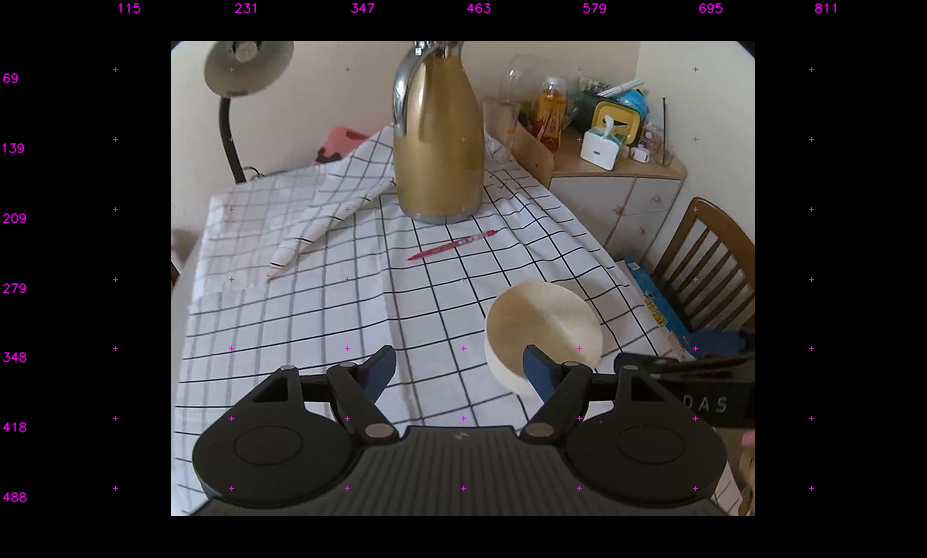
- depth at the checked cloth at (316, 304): 31.7 centimeters
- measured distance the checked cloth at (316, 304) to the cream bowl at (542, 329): 27.4 centimeters
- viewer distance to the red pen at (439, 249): 38.1 centimeters
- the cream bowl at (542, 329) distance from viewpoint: 27.7 centimeters
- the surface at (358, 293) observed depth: 33.1 centimeters
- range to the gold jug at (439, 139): 32.7 centimeters
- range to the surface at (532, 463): 4.8 centimeters
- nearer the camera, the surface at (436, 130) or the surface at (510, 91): the surface at (436, 130)
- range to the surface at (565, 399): 7.2 centimeters
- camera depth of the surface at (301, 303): 31.6 centimeters
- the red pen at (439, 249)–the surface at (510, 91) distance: 52.9 centimeters
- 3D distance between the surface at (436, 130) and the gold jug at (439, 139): 1.4 centimeters
